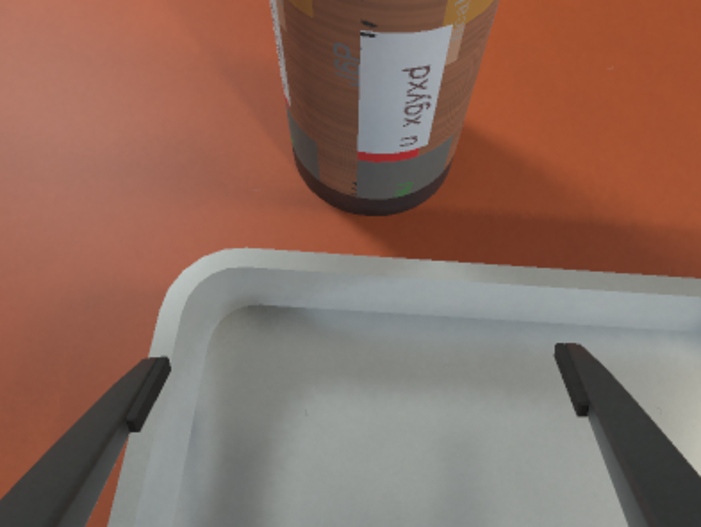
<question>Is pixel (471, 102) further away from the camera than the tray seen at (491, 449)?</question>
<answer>Yes</answer>
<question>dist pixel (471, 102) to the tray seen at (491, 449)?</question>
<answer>Approximately 14.9 centimetres.</answer>
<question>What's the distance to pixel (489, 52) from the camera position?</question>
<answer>27.3 centimetres.</answer>
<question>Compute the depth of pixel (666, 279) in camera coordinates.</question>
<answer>I'd estimate 18.6 centimetres.</answer>
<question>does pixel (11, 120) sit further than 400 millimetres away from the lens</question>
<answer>No</answer>
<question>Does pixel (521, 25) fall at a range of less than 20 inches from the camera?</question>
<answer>Yes</answer>
